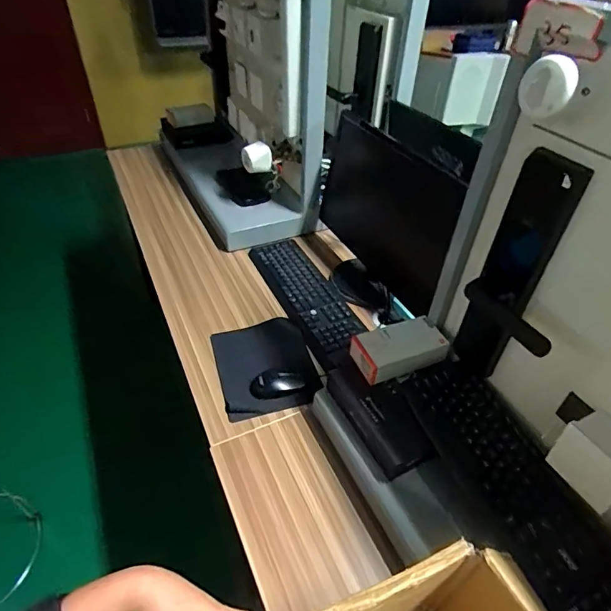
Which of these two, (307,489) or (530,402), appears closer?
(530,402)

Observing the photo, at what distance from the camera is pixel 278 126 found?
128.3cm

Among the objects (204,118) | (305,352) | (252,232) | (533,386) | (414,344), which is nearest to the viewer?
(533,386)

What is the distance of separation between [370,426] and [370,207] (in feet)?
2.570

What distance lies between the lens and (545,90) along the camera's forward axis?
1.506 feet

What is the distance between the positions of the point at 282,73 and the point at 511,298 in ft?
3.054

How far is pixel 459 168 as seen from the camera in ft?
3.400

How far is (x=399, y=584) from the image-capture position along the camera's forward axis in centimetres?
43.2

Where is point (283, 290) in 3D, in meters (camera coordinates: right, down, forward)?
(-0.056, -0.039, 1.103)

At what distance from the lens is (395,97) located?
4.051ft

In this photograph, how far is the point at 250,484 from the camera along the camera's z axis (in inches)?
31.45

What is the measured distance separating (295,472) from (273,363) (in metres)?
0.222

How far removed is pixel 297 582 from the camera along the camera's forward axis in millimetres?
732

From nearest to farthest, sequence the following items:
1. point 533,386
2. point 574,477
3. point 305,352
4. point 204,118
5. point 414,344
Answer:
point 574,477
point 533,386
point 414,344
point 305,352
point 204,118

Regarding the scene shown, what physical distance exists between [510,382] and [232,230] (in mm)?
822

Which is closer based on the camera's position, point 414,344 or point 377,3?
point 414,344

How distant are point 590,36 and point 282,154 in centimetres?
88.1

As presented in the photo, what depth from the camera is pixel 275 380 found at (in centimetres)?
88.5

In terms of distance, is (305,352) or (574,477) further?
(305,352)

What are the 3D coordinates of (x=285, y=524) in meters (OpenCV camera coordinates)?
(-0.036, 0.389, 0.779)

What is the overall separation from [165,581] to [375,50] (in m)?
1.291

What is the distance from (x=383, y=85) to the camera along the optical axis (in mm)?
1241

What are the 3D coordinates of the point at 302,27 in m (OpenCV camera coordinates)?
(-0.008, -0.649, 1.015)
